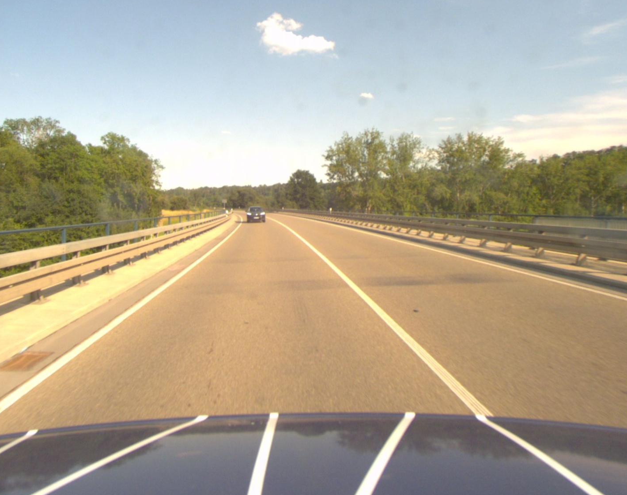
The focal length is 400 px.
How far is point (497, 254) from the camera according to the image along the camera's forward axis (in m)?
12.4

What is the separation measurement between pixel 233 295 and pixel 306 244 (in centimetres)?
967

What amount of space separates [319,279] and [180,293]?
3.08 m

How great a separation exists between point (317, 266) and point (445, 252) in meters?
4.93

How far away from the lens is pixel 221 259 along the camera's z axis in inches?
505

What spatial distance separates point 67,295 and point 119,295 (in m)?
0.87

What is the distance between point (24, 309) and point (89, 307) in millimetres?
915

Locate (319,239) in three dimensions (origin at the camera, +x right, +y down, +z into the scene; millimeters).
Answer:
(143, -403, 19378)

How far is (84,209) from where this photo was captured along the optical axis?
49.8m

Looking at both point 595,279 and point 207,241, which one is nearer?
point 595,279

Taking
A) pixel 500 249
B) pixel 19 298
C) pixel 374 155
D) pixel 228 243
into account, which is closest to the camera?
pixel 19 298

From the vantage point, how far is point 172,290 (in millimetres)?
8181

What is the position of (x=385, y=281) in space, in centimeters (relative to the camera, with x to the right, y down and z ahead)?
(147, 70, 891)

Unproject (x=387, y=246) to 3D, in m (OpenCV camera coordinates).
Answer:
(2.70, -0.06, 15.63)

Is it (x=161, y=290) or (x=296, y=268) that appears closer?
(x=161, y=290)

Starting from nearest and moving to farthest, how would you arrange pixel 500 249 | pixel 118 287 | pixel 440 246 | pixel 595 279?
pixel 118 287
pixel 595 279
pixel 500 249
pixel 440 246

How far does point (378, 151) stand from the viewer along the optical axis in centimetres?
7650

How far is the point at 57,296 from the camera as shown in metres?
6.86

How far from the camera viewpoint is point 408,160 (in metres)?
78.2

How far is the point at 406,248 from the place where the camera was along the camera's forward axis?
1510cm

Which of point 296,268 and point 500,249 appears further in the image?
point 500,249

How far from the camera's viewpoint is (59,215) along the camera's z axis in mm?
48455

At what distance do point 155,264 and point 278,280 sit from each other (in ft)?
13.9
